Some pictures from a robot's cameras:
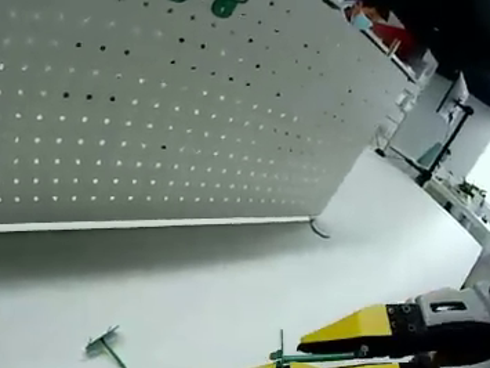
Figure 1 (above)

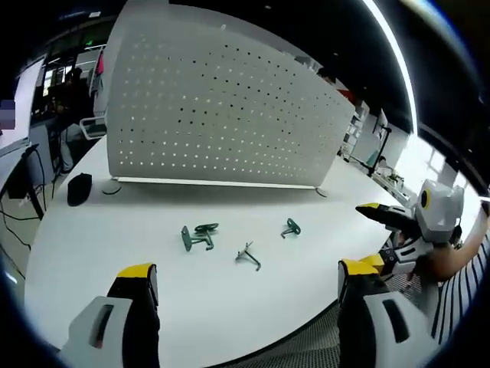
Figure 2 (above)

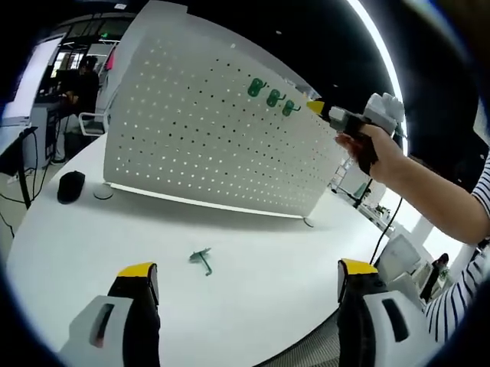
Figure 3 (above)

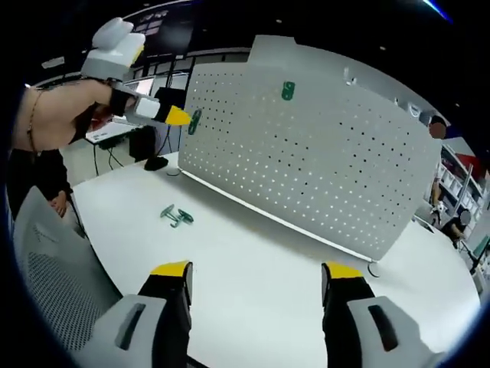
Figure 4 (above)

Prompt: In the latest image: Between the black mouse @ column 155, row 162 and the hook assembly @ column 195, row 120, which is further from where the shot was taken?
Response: the black mouse

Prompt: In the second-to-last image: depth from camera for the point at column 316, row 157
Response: 48.9 cm

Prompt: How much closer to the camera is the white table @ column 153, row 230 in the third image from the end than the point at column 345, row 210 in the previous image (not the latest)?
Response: 103.6 cm

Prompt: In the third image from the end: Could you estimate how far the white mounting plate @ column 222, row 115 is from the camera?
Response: 32.5 cm

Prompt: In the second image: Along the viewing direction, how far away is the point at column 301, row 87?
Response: 34.4 cm

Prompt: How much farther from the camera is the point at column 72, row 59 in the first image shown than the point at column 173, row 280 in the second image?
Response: 4.8 cm

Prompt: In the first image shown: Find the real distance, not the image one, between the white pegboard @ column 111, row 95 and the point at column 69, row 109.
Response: 4.7 cm

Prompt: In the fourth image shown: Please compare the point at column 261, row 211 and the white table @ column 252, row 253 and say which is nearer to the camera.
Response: the white table @ column 252, row 253

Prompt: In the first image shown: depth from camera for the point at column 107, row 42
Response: 23.9 cm

